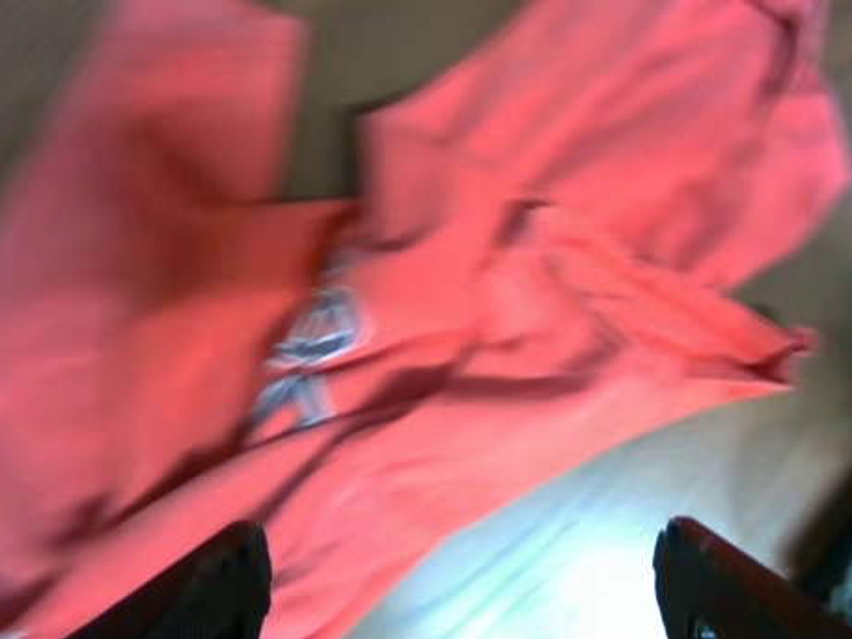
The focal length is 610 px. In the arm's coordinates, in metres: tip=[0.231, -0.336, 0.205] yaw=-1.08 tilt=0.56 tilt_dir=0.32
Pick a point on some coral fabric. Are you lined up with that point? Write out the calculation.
Coral fabric: at (612, 164)
Going straight down, the gripper lands at: (419, 450)
Offset right in the image ≈ 0.096 m
Offset up in the image ≈ 0.140 m
Image right, in the arm's axes = (cos(yaw), sin(yaw)) = (cos(-1.08), sin(-1.08)) = (0.471, -0.882)
Image up, in the arm's axes = (-sin(yaw), cos(yaw)) = (0.882, 0.471)
Move = offset right × image right + offset up × image up = 0.096 × (0.471, -0.882) + 0.140 × (0.882, 0.471) = (0.169, -0.019) m
Target = tip + move = (0.231, -0.336) + (0.169, -0.019) = (0.400, -0.355) m
Distance to move = √(0.169² + (-0.019)²) = 0.170 m
Lined up (within 0.02 m)? 0.170 ≥ 0.02, so no
